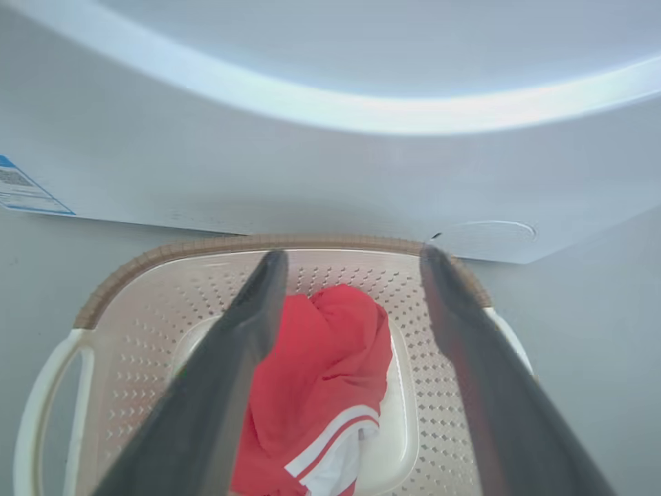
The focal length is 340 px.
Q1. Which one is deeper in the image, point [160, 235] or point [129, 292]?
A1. Point [160, 235].

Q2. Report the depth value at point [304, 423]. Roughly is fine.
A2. 10 inches.

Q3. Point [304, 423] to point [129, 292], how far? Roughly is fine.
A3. 6 inches.

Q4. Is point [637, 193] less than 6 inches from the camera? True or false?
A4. False.

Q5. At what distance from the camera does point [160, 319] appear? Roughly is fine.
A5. 12 inches.

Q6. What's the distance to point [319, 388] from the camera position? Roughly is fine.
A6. 11 inches.

